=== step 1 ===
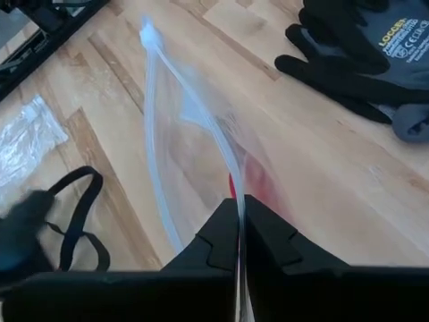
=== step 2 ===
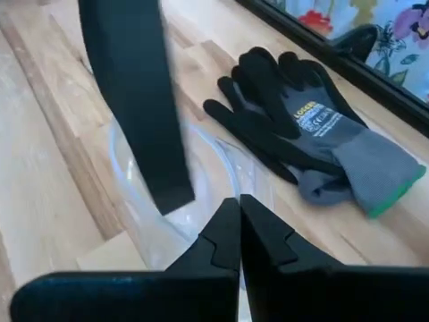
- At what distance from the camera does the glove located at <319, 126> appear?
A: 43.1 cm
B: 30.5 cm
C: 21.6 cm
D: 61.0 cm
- B
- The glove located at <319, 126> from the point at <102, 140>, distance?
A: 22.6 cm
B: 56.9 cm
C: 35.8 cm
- A
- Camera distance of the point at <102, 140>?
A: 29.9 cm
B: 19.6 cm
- A
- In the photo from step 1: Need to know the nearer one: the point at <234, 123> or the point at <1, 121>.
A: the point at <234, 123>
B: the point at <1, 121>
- A
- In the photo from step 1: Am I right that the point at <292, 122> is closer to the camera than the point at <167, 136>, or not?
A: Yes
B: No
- A
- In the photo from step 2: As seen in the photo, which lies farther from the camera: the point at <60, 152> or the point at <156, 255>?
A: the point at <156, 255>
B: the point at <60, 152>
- B
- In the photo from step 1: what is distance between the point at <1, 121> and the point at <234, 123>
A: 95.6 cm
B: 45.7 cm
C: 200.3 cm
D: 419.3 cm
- B
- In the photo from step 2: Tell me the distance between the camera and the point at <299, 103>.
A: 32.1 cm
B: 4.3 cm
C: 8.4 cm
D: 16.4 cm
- A
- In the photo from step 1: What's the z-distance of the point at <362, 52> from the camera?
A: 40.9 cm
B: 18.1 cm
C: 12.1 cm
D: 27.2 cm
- D
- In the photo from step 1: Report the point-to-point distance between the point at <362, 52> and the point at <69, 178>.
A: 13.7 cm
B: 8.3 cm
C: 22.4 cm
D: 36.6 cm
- D
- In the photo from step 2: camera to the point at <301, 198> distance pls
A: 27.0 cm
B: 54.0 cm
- A
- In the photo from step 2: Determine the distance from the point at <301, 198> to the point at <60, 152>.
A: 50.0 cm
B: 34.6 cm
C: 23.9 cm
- C
